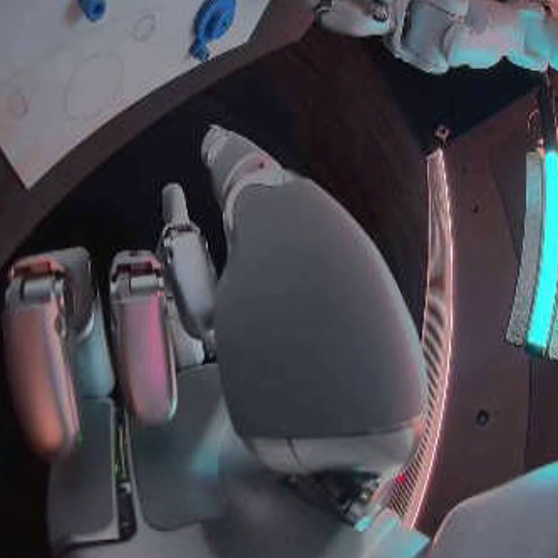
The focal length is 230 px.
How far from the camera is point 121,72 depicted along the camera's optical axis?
13.4 cm

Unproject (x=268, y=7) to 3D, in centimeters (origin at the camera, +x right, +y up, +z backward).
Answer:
(0.1, 35.7, -26.2)

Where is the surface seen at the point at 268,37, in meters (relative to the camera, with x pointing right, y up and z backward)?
(-0.004, 0.420, -0.378)

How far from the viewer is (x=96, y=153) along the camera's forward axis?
0.195 m

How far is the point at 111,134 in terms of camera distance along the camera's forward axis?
19.7cm

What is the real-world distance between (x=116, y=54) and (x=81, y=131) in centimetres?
7.3

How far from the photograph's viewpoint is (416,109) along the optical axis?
84.31 inches

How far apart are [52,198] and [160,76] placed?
0.177 m

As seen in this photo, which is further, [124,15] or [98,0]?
[124,15]

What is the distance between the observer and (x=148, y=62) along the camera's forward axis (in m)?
0.156

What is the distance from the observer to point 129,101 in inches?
6.99

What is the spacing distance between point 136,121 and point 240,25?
19.7 cm

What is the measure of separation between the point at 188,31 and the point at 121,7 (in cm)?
10.6

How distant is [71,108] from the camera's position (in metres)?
0.108

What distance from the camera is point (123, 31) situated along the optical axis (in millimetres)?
100

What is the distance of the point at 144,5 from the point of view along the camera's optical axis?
9.8cm

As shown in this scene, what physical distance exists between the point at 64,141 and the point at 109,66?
7.3cm

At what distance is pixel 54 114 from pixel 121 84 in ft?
0.245

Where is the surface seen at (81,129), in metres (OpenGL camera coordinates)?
(-0.186, 0.108, -0.138)
